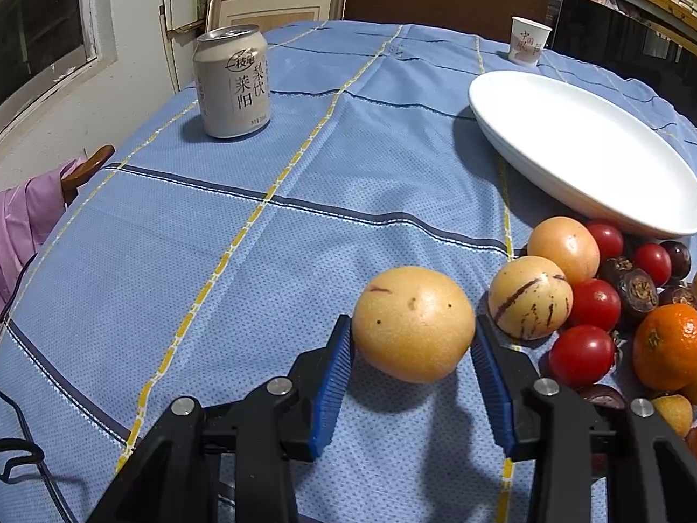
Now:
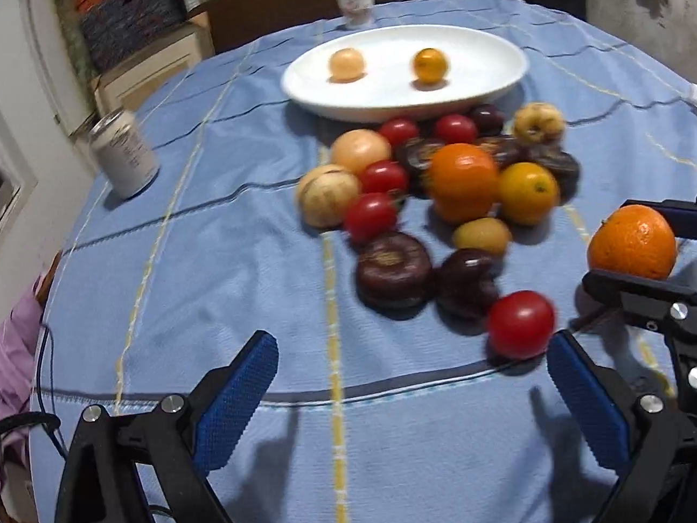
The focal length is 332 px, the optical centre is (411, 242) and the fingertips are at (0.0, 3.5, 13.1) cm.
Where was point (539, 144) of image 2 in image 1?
out of view
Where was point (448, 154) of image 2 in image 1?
[677, 314]
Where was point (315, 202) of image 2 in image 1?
[532, 311]
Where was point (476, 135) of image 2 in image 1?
[669, 276]
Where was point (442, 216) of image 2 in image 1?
[642, 375]
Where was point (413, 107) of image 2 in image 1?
[622, 216]
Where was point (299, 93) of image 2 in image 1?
[500, 127]
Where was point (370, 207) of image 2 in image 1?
[591, 347]
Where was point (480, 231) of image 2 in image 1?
[676, 410]
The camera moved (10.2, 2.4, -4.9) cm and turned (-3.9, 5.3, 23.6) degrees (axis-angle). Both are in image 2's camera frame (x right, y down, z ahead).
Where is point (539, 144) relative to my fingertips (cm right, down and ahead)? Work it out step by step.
In image 1: out of view, so can't triangulate
Depth ≈ 21.5 cm
Right of the camera ≈ 9.0 cm
Down from the camera ≈ -7.0 cm
From the fingertips = (right, down, depth) − fingertips = (9.0, -7.0, 21.5) − (0.0, 3.5, 13.1) = (9.0, -10.5, 8.4) cm
Between the fingers? no
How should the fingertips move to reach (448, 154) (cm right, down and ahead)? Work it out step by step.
In image 1: (677, 314)
Lens distortion: too large to triangulate
Depth ≈ 17.8 cm
Right of the camera ≈ 2.0 cm
Down from the camera ≈ -4.9 cm
From the fingertips = (right, down, depth) − fingertips = (2.0, -4.9, 17.8) − (0.0, 3.5, 13.1) = (2.0, -8.4, 4.7) cm
Between the fingers? no
